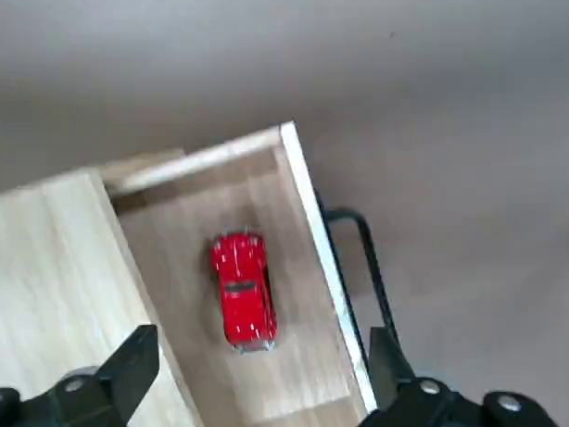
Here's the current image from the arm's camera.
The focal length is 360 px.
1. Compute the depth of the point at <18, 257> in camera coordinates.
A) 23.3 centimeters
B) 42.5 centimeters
A
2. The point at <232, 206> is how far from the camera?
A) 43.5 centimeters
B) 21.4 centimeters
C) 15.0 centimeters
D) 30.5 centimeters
D
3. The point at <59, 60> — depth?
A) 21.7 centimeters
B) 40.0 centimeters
B
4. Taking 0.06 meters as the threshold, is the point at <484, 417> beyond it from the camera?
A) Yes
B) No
A
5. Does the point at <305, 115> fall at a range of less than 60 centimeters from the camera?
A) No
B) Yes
B
